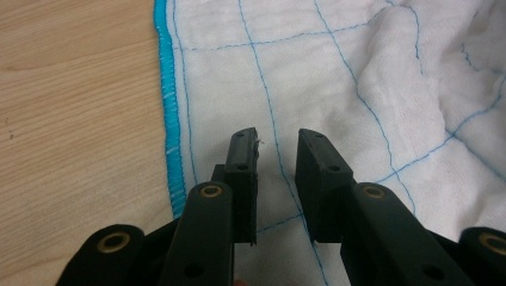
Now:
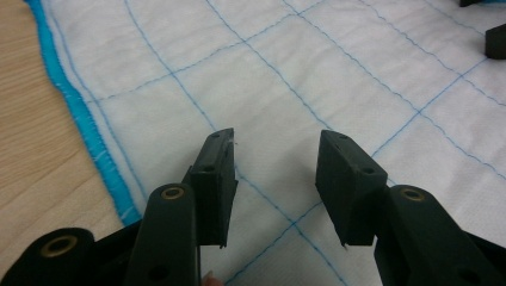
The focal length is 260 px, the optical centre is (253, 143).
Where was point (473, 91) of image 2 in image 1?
out of view
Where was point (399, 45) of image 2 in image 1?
out of view
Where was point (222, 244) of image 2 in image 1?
on the gripper
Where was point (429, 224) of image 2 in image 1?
on the gripper
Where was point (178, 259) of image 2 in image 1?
on the gripper
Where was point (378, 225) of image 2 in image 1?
on the gripper
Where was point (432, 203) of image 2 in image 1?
on the gripper
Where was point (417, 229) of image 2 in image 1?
on the gripper
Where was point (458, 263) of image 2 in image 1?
on the gripper
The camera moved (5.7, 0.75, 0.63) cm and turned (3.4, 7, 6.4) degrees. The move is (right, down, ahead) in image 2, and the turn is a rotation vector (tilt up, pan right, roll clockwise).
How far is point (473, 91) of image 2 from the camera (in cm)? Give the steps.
Match in image 1: out of view, so can't triangulate
Estimated depth ≈ 15.1 cm
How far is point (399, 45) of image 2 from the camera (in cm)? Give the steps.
Match in image 1: out of view, so can't triangulate
Estimated depth ≈ 16.3 cm
